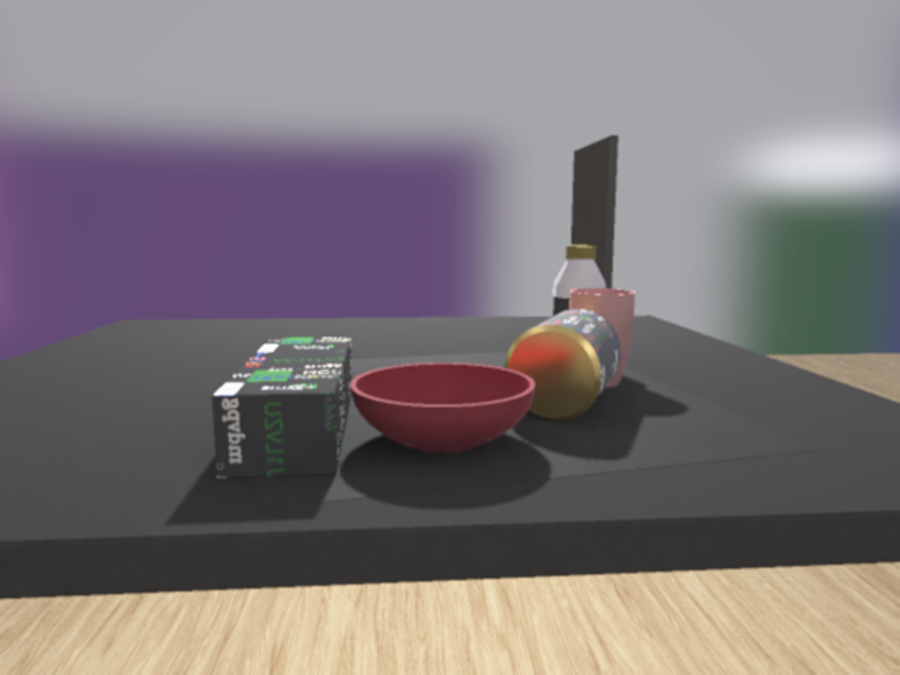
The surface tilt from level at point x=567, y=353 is 90 deg.
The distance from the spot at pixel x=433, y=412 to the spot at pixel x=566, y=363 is 136 mm.
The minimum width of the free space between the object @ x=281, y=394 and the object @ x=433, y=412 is 6 mm.
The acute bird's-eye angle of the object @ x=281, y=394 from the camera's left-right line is 84 deg.
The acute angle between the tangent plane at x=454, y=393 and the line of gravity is 40 deg.
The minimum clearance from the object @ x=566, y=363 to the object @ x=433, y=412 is 10 mm.
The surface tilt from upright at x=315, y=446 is 0 deg.
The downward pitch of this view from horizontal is 10 deg.
